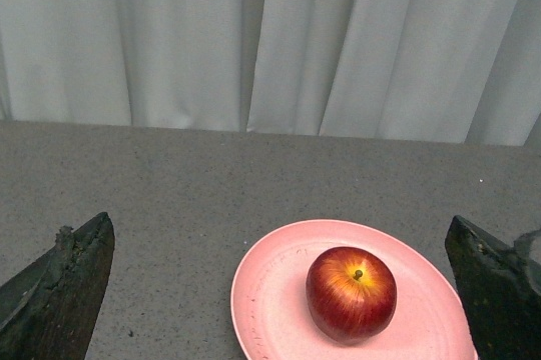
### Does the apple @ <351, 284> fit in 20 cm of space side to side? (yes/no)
yes

